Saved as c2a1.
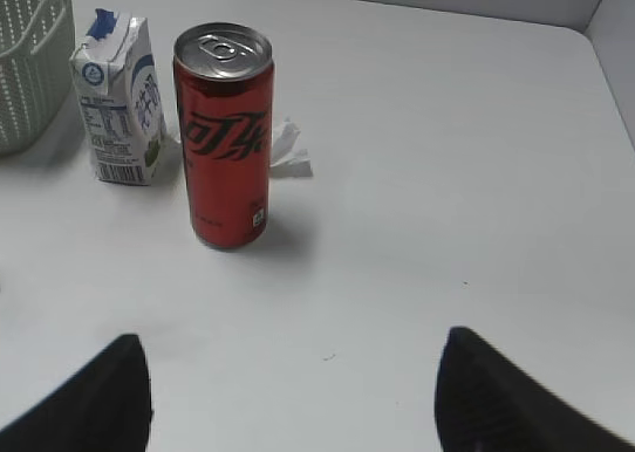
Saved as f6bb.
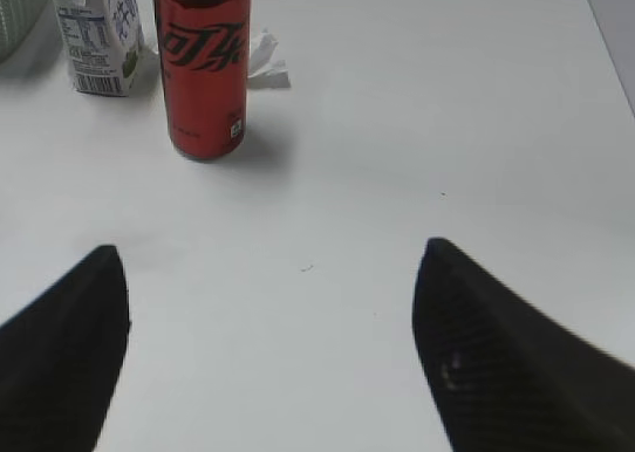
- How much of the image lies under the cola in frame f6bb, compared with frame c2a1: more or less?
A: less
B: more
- B: more
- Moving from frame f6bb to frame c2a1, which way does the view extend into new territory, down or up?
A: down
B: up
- B: up
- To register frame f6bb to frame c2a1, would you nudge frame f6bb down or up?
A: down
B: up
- A: down
